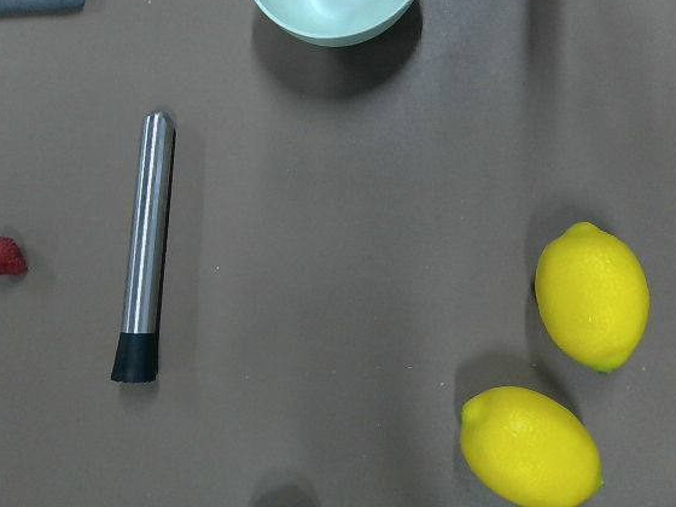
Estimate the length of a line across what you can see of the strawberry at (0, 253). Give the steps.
Physical size: about 2.9 cm
Edges: (0, 237), (0, 274)
Apparent size = 274 - 237 = 37 px
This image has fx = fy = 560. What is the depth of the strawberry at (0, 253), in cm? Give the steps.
Depth = focal length * physical size / apparent size = 560 * 2.9 / 37 = 43.9 cm
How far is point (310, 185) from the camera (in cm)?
42.8
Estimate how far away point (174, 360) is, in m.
0.425
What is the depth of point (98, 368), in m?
0.435
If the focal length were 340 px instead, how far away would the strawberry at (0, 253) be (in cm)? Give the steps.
Depth = focal length * physical size / apparent size = 340 * 2.9 / 37 = 26.6 cm
